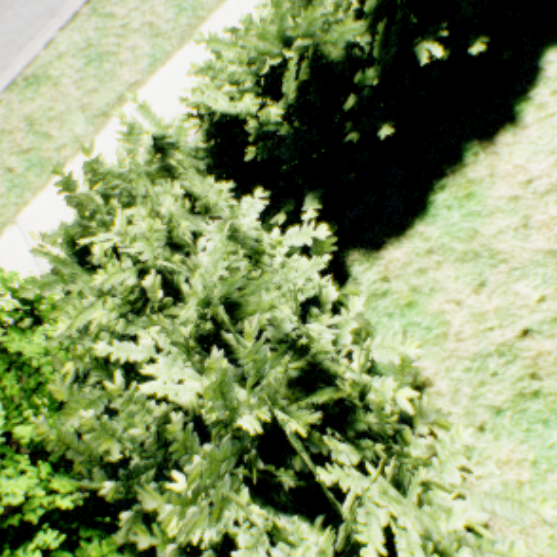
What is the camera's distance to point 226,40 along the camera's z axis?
15.0ft

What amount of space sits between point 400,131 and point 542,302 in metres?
1.77

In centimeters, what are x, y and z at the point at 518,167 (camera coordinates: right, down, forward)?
(169, -78, 431)

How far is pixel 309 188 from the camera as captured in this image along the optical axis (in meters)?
4.58

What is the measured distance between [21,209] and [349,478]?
499 centimetres

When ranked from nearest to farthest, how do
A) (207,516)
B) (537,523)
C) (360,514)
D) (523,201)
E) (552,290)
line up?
(360,514)
(207,516)
(537,523)
(552,290)
(523,201)

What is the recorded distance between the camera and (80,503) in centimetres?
371

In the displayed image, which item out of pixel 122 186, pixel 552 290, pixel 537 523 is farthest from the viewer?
pixel 122 186

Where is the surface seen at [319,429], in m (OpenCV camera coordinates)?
(0.24, 0.91, 3.67)

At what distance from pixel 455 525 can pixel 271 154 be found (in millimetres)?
2694

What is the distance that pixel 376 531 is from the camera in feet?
9.26

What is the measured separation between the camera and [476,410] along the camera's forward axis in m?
3.87

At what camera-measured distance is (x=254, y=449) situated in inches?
127

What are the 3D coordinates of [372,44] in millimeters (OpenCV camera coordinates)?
(681, -1707, 4448)

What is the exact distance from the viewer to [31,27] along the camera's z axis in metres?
8.01

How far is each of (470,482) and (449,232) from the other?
1.71 m

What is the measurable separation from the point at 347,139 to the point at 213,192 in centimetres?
104

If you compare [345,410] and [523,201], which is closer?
[345,410]

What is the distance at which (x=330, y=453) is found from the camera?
11.5ft

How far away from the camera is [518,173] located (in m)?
4.30

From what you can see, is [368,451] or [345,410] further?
[345,410]

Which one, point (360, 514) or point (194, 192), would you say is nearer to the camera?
point (360, 514)

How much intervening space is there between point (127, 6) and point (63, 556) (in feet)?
19.4
